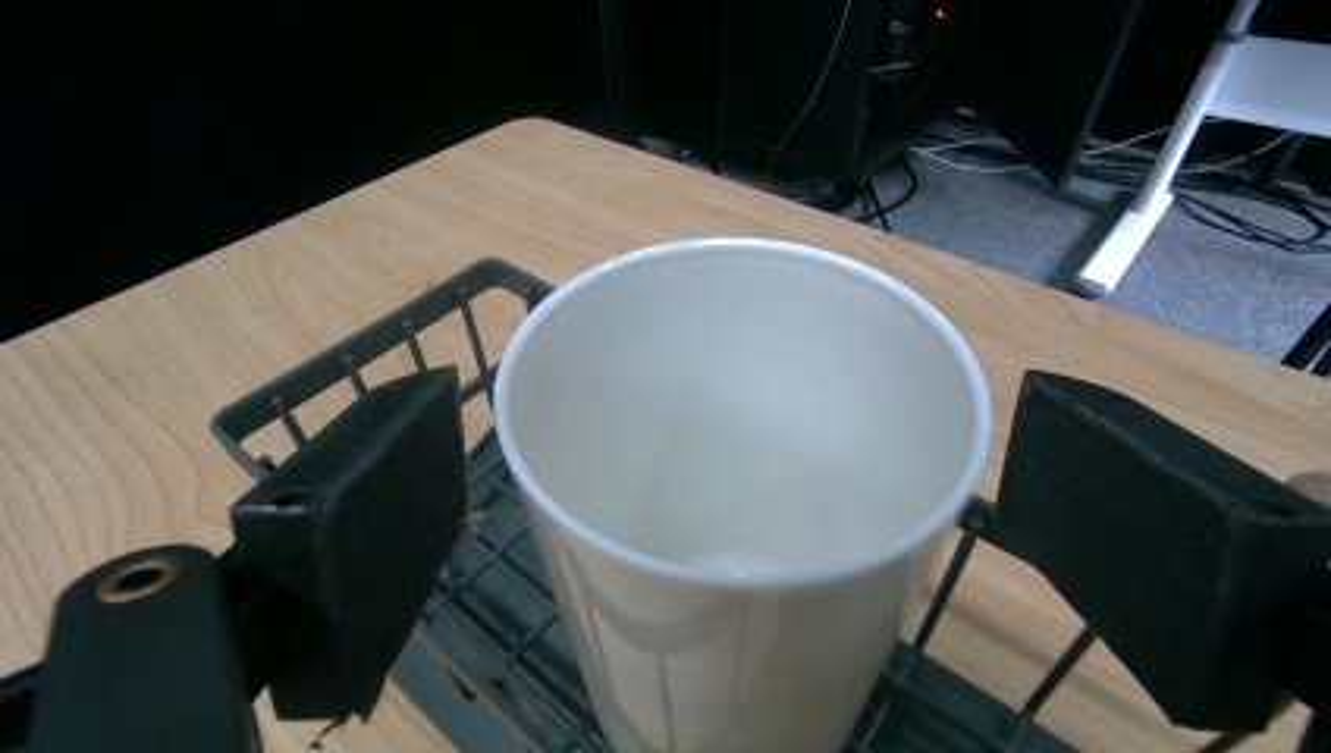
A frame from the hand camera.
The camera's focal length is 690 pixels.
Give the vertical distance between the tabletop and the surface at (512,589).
Roughly 2.7 centimetres

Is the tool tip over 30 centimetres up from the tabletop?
No

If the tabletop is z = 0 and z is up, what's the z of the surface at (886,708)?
Roughly 4.6 centimetres

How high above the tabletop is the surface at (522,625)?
Roughly 2.6 centimetres

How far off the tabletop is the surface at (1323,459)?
Roughly 0.0 centimetres

